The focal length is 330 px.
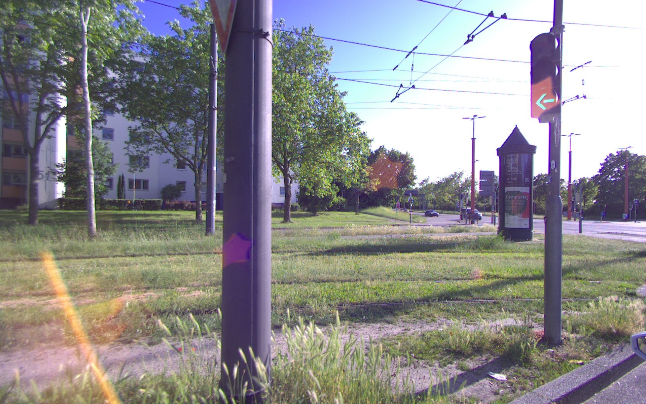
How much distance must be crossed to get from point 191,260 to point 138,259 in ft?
4.89

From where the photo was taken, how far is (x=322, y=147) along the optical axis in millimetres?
29578

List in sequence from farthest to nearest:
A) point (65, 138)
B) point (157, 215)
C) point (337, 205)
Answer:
1. point (337, 205)
2. point (65, 138)
3. point (157, 215)

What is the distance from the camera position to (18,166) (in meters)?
34.2

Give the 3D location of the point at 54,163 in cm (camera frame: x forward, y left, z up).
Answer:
(3235, 2646, 384)

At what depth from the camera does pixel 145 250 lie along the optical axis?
29.9 feet

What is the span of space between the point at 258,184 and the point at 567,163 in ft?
202

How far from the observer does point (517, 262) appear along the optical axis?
871 cm

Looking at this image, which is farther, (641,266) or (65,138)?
(65,138)

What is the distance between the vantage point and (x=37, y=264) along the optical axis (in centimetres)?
691

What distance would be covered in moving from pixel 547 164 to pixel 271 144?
3182 mm

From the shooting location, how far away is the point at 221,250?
970 centimetres

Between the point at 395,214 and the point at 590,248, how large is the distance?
34591 millimetres

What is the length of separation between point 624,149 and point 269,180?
316ft

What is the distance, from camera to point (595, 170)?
248 ft

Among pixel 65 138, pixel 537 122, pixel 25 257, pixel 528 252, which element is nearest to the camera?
pixel 537 122

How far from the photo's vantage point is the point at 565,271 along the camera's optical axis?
8.04 metres

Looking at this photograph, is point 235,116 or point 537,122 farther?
point 537,122

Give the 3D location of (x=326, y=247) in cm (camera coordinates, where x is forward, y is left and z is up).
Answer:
(1092, -4, -136)

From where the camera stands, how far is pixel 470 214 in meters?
40.3

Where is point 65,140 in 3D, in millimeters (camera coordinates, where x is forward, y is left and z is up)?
(36646, 28785, 6823)

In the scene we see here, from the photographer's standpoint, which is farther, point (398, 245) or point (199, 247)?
point (398, 245)

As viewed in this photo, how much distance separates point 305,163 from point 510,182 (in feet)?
64.7
